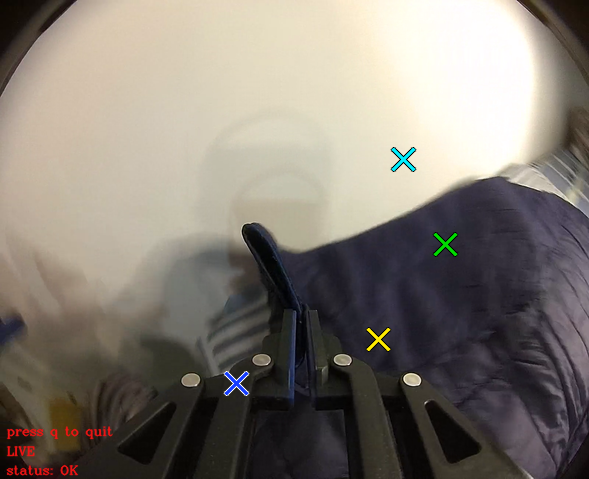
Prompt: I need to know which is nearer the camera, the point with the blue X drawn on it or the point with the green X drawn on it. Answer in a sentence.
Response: Looking at the point with the blue X drawn on it and the point with the green X drawn on it, what sits nearer the lens is the point with the blue X drawn on it.

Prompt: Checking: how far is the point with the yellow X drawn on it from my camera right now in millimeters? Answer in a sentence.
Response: From where the picture was taken, the point with the yellow X drawn on it is about 169 mm away.

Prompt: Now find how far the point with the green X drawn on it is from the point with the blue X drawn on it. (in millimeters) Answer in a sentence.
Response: The vector from the point with the blue X drawn on it to the point with the green X drawn on it has a length of 204 mm.

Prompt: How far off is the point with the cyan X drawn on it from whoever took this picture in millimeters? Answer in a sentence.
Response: Measured from the camera, the point with the cyan X drawn on it is 165 mm away.

